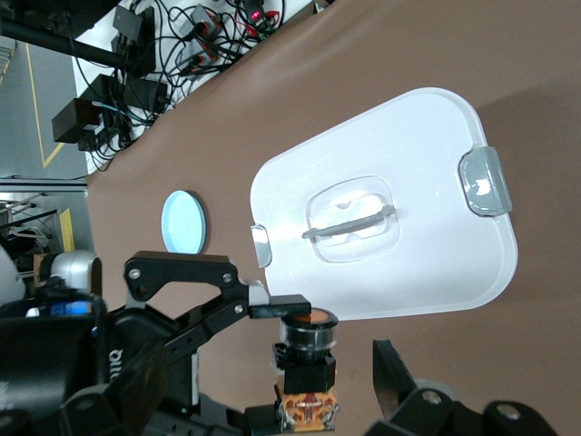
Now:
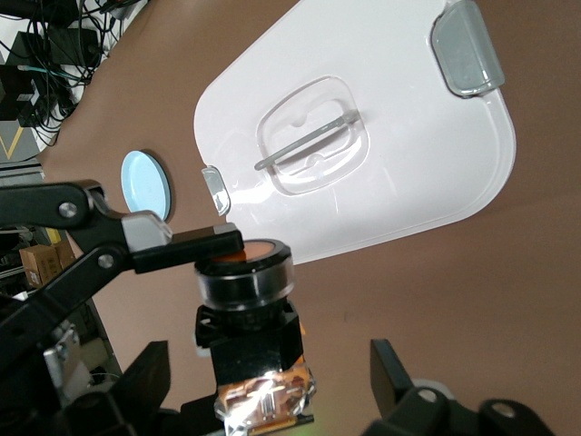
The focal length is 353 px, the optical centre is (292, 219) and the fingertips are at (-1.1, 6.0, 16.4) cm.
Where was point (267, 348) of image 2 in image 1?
[315, 376]
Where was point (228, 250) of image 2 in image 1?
[302, 313]
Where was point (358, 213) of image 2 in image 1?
[383, 287]
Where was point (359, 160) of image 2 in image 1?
[389, 245]
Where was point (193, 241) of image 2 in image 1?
[284, 304]
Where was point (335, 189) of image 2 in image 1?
[366, 265]
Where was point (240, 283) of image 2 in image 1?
[306, 334]
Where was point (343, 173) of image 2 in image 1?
[375, 254]
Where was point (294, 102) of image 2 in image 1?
[342, 189]
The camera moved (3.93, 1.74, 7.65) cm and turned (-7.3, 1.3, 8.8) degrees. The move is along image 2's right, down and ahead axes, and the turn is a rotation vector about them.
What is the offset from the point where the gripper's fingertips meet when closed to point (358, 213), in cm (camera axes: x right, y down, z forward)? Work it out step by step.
Match in image 1: (383, 287)
Lens distortion: small
Corrected for the turn = (383, 287) rotated by (7.3, -1.3, -8.8) degrees = (379, 227)
Disparity in x = 379 - 358 = 21 px
Pixels from centre = 379 - 292 = 87 px
Depth = (focal length * move right - pixels from centre * move ahead) / disparity = (353 * 3.93 - 87 * 7.65) / 21 = (1387.29 - 665.55) / 21 = 721.74 / 21 = 34.4 cm
Right of the camera = (x - centre x) * depth / focal length = (358 - 292) * 34.4 / 353 = 6.4 cm
Down from the camera = (y - centre y) * depth / focal length = (213 - 219) * 34.4 / 353 = -0.6 cm
Offset = (right, down, depth) - fingertips = (6.4, -0.6, 34.4) - (-1.1, 6.0, 16.4) = (7.5, -6.6, 18.0) cm
Is that point where the fingertips would close? no
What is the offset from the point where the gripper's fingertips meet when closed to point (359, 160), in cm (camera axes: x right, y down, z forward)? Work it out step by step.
Match in image 1: (389, 245)
Lens distortion: small
Corrected for the turn = (389, 245) rotated by (7.3, -1.3, -8.8) degrees = (380, 186)
Disparity in y = 186 - 160 = 26 px
Pixels from centre = 186 - 219 = -33 px
Depth = (focal length * move down - pixels from centre * move ahead) / disparity = (353 * 1.74 - (-33) * 7.65) / 26 = (614.22 - (-252.45)) / 26 = 866.67 / 26 = 33.3 cm
Right of the camera = (x - centre x) * depth / focal length = (359 - 292) * 33.3 / 353 = 6.3 cm
Down from the camera = (y - centre y) * depth / focal length = (160 - 219) * 33.3 / 353 = -5.6 cm
Offset = (right, down, depth) - fingertips = (6.3, -5.6, 33.3) - (-1.1, 6.0, 16.4) = (7.4, -11.6, 16.9) cm
Is that point where the fingertips would close? no
